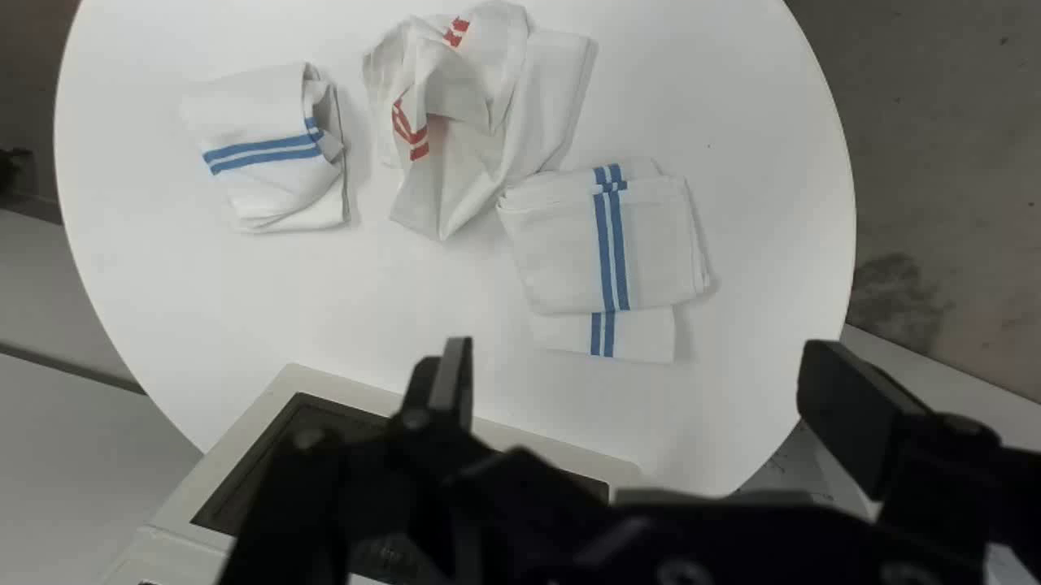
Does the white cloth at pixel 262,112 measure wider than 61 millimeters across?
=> yes
